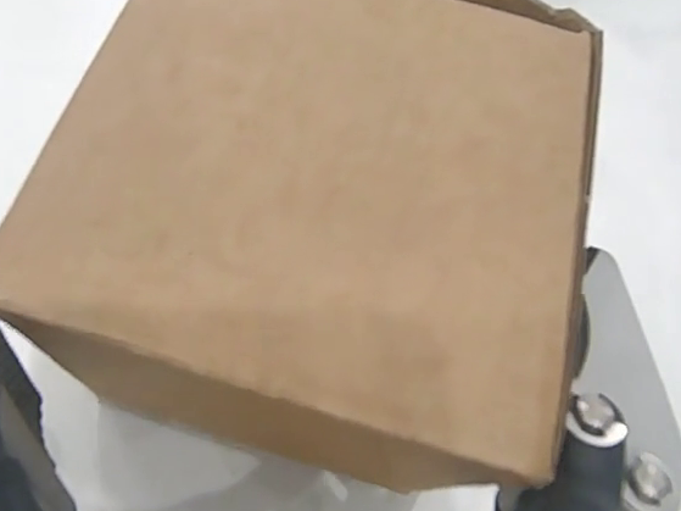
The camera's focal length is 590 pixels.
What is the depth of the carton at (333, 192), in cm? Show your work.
True size ≈ 8.0 cm
Edge pixels: (61, 114), (584, 264)
Apparent size = √((584 − 61)² + (264 − 114)²) = 544 px
Distance = focal length × true size / apparent size = 590 × 8.0 / 544 = 8.7 cm
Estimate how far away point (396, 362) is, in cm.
7.2
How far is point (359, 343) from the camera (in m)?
0.073
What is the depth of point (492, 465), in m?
0.068
